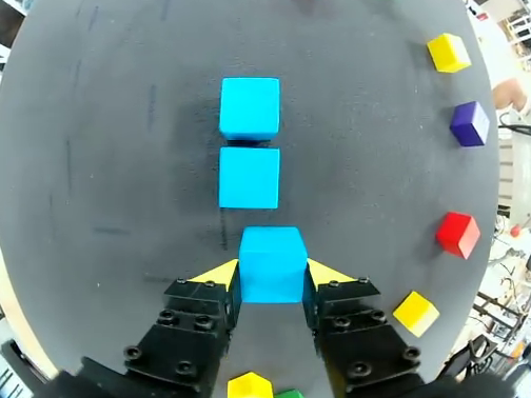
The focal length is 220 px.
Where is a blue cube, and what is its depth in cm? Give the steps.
Position in the image: (272, 264)
Edge pixels: (239, 265), (307, 265)
Size in pixels = 307 − 239 = 68 px
Real size ≈ 3.1 cm
Depth = focal length × real size / size in pixels = 220 × 3.1 / 68 = 10.0 cm
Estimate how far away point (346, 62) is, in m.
0.14
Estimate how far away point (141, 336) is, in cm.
13.4
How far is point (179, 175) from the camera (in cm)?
13.4
